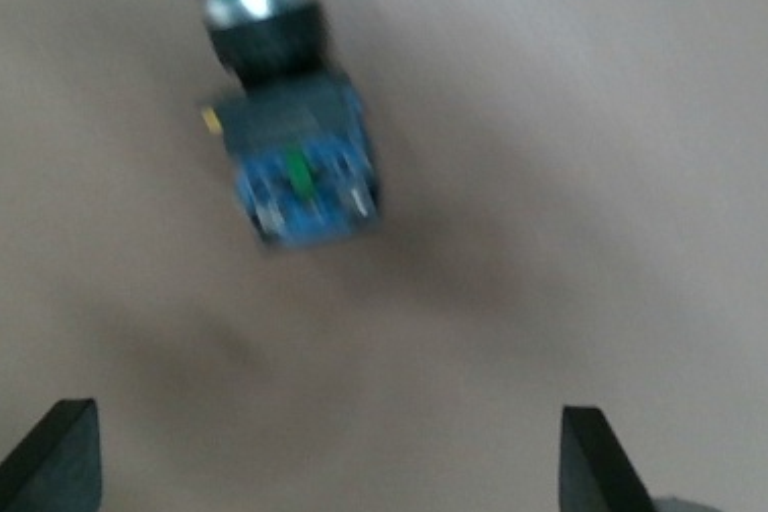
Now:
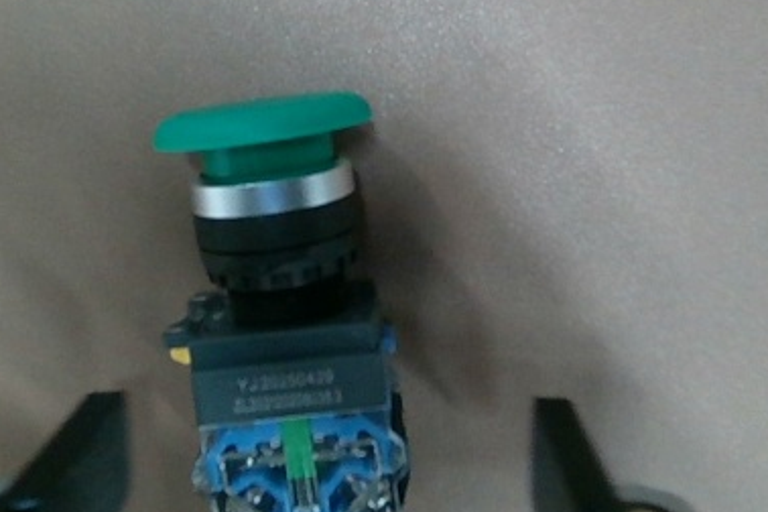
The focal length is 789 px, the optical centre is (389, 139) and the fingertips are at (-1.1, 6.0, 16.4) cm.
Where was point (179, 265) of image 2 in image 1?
[205, 76]
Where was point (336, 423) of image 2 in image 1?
[320, 150]
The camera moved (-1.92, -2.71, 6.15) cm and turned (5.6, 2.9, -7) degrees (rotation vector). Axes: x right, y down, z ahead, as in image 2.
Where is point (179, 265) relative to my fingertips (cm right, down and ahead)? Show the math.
In image 1: (205, 76)
Lens distortion: small
With the camera's turn undone = (205, 76) rotated by (-5.6, -2.9, 7) degrees = (168, 128)
Parallax in y = 128 - 265 = -137 px
Pixels from centre = 128 - 139 = -11 px
Depth = (focal length · move down - pixels from centre · move ahead) / parallax = (789 · (-2.71) - (-11) · 6.15) / (-137) = (-2138.19 - (-67.65)) / (-137) = -2070.54 / (-137) = 15.1 cm
Right of the camera = (x - centre x) · depth / focal length = (179 - 389) · 15.1 / 789 = -4.0 cm
Down from the camera = (y - centre y) · depth / focal length = (265 - 139) · 15.1 / 789 = 2.4 cm
Offset = (right, down, depth) - fingertips = (-4.0, 2.4, 15.1) - (-1.1, 6.0, 16.4) = (-2.9, -3.6, -1.3) cm
Between the fingers? no
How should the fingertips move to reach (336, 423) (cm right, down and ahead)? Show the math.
In image 1: (320, 150)
Lens distortion: small
With the camera's turn undone = (320, 150) rotated by (-5.6, -2.9, 7) degrees = (274, 217)
Parallax in y = 217 - 423 = -206 px
Pixels from centre = 217 - 139 = 78 px
Depth = (focal length · move down - pixels from centre · move ahead) / parallax = (789 · (-2.71) - 78 · 6.15) / (-206) = (-2138.19 - 479.7) / (-206) = -2617.89 / (-206) = 12.7 cm
Right of the camera = (x - centre x) · depth / focal length = (336 - 389) · 12.7 / 789 = -0.9 cm
Down from the camera = (y - centre y) · depth / focal length = (423 - 139) · 12.7 / 789 = 4.6 cm
Offset = (right, down, depth) - fingertips = (-0.9, 4.6, 12.7) - (-1.1, 6.0, 16.4) = (0.2, -1.4, -3.7) cm
Between the fingers? maybe
